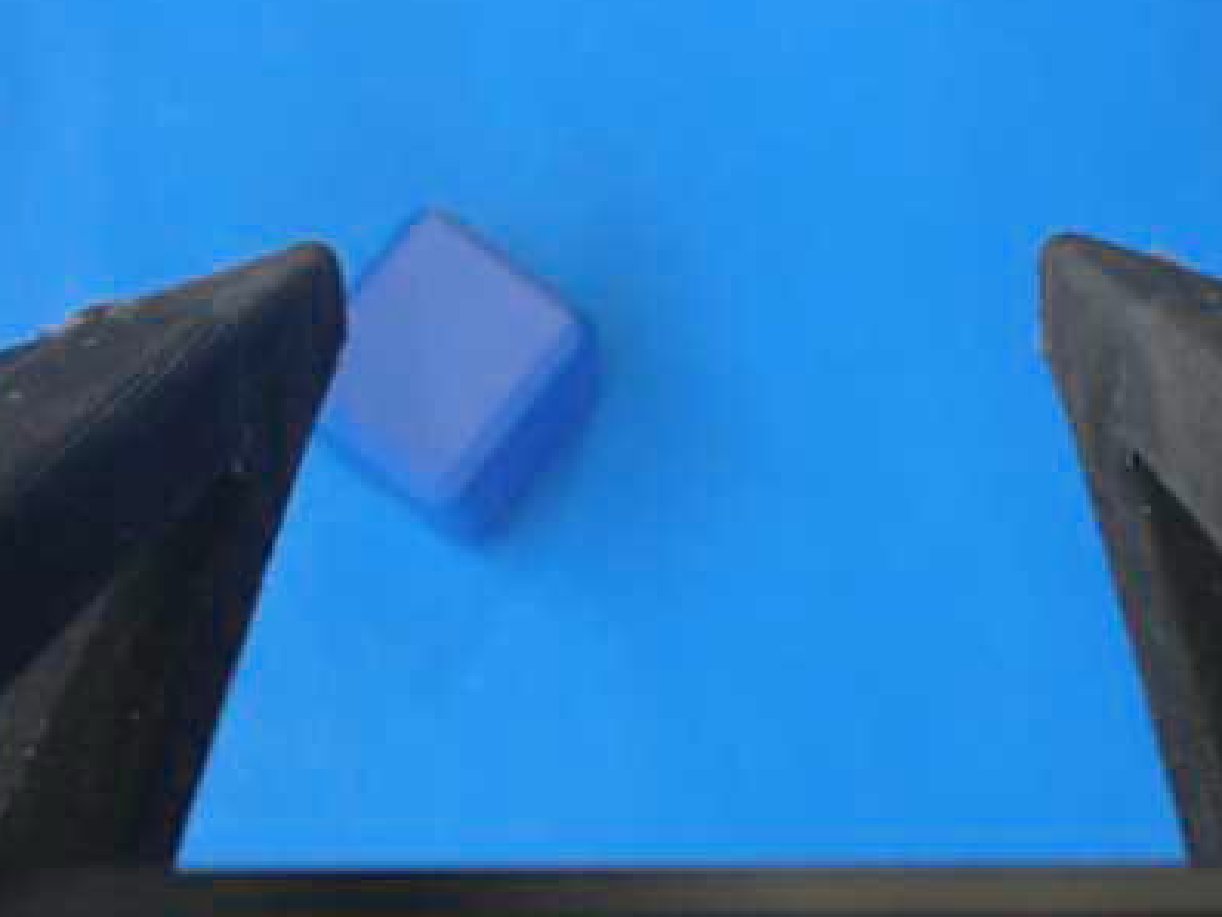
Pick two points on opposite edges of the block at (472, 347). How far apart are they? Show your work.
Physical size ~ 4.2 cm
Edge pixels: (379, 475), (526, 273)
Size in pixels = sqrt((526 - 379)**2 + (475 - 273)**2) = 250 px
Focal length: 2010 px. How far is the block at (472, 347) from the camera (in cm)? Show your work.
Depth = focal length * physical size / size in pixels = 2010 * 4.2 / 250 = 33.8 cm
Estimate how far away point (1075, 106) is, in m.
0.396
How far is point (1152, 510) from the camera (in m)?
0.140
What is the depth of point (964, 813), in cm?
35.0
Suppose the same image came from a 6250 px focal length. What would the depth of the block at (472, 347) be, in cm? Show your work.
Depth = focal length * physical size / size in pixels = 6250 * 4.2 / 250 = 105.0 cm
